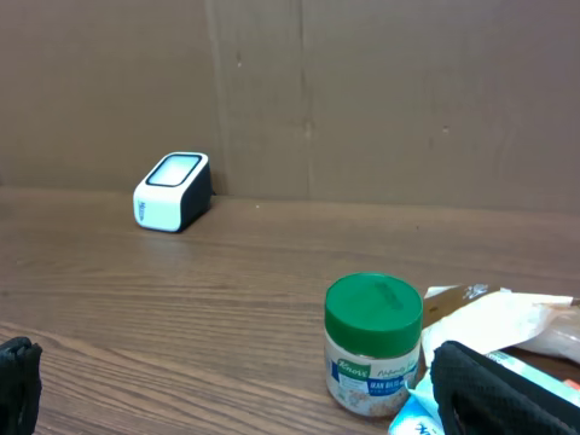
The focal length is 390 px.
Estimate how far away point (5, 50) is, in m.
0.783
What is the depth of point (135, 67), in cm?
67.2
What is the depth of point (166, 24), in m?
0.616
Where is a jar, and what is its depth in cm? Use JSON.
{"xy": [373, 303], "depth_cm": 26.6}
